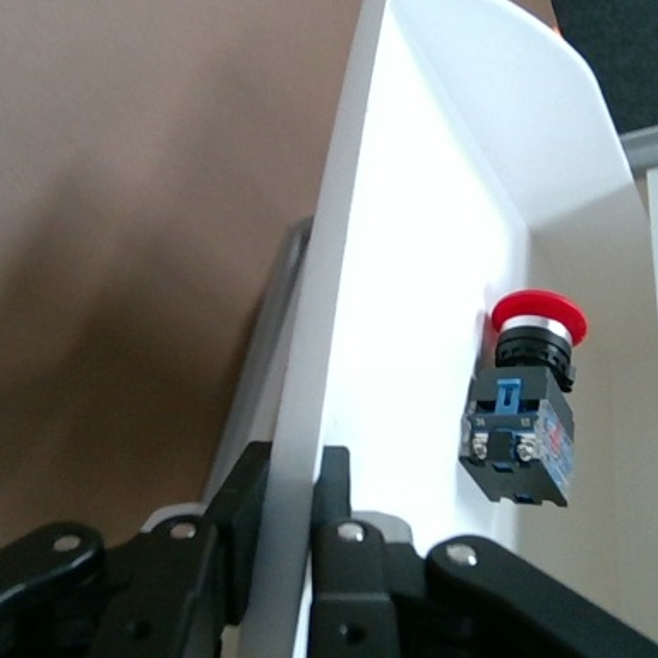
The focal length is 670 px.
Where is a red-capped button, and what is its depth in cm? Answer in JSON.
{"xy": [526, 302], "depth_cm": 27.6}
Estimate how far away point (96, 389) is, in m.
0.288
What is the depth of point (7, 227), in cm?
26.6
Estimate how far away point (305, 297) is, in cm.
16.4
